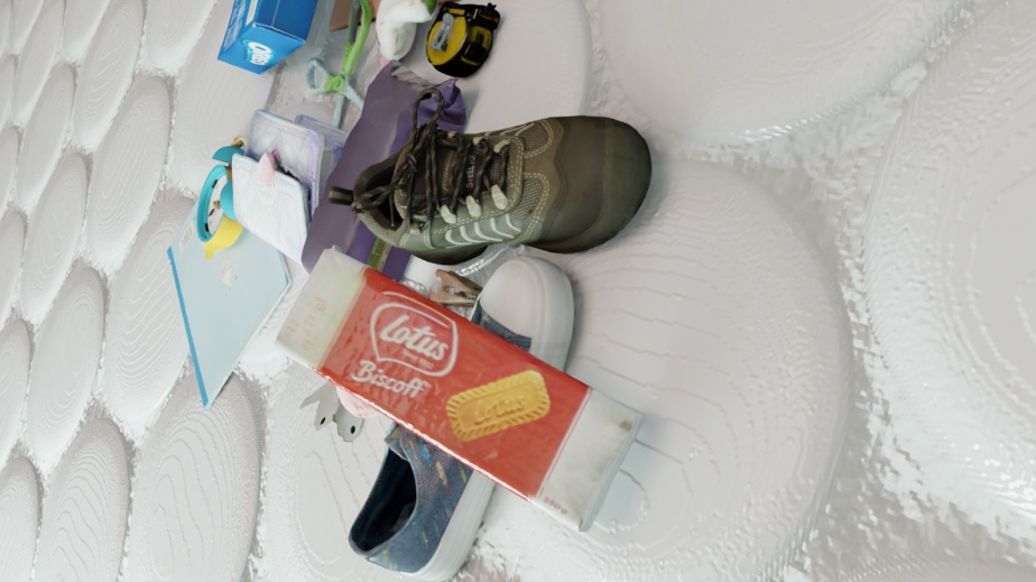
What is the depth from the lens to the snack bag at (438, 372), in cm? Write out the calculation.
Edges: (294, 302), (615, 474)
Physical size parallel to the image plane ~ 22.1 cm
Size in pixels = sqrt((615 - 294)**2 + (474 - 302)**2) = 364 px
Focal length ~ 1030 px
Depth = focal length * physical size / size in pixels = 1030 * 22.1 / 364 = 62.5 cm
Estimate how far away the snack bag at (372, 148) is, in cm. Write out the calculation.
Edges: (393, 63), (307, 270)
Physical size parallel to the image plane ~ 18.4 cm
Size in pixels = sqrt((393 - 307)**2 + (270 - 63)**2) = 224 px
Depth = focal length * physical size / size in pixels = 1030 * 18.4 / 224 = 84.6 cm
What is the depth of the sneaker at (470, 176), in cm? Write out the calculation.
Edges: (334, 186), (618, 233)
Physical size parallel to the image plane ~ 19.3 cm
Size in pixels = sqrt((618 - 334)**2 + (233 - 186)**2) = 288 px
Depth = focal length * physical size / size in pixels = 1030 * 19.3 / 288 = 69.0 cm
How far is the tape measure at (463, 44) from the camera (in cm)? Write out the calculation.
Edges: (461, 3), (461, 78)
Physical size parallel to the image plane ~ 6.1 cm
Size in pixels = 78 - 3 = 75 px
Depth = focal length * physical size / size in pixels = 1030 * 6.1 / 75 = 83.8 cm
